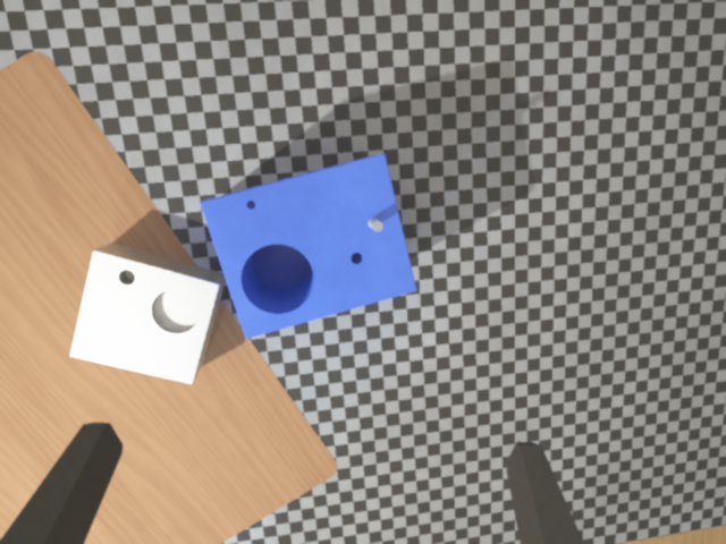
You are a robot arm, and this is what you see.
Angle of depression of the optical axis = 76 degrees
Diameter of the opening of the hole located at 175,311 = 1.0 in
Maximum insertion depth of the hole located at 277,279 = 1.9 in
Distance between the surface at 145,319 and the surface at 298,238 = 4.2 in
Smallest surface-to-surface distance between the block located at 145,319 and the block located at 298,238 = 0.5 in
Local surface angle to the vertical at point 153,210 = 88 degrees
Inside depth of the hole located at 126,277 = 0.4 in
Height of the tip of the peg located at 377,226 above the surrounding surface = 0.6 in
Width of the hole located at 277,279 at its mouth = 1.4 in
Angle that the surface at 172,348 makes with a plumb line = 90 degrees
